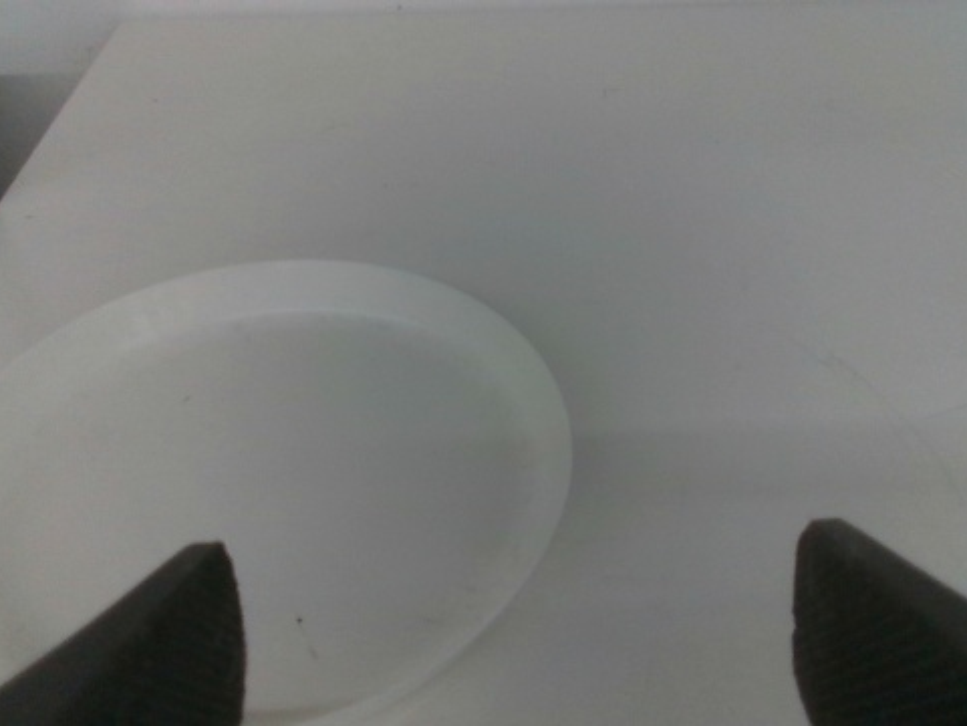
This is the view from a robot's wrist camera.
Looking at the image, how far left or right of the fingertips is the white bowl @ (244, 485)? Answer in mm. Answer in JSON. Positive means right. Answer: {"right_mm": -82}
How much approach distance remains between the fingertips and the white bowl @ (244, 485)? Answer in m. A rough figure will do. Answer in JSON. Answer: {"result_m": 0.15}
